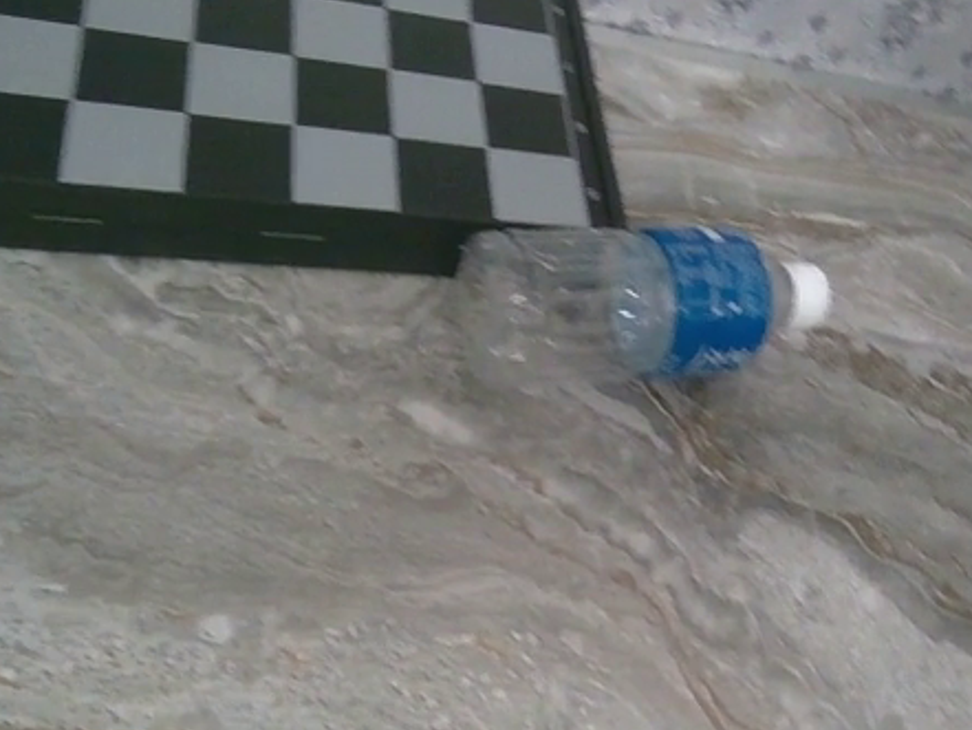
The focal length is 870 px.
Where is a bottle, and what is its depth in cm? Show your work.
Pixel: (598, 307)
Edges: (642, 230), (645, 378)
Apparent span = sqrt((645 - 642)^2 + (378 - 230)^2) = 148 px
Physical span ≈ 6.0 cm
Distance from the camera = focal length * physical span / apparent span = 870 * 6.0 / 148 = 35.3 cm
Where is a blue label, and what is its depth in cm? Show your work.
Pixel: (719, 267)
Edges: (704, 230), (715, 370)
Apparent span = sqrt((715 - 704)^2 + (370 - 230)^2) = 140 px
Physical span ≈ 5.8 cm
Distance from the camera = focal length * physical span / apparent span = 870 * 5.8 / 140 = 36.0 cm
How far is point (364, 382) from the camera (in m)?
0.35
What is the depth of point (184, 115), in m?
0.33
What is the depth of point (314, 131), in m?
0.35
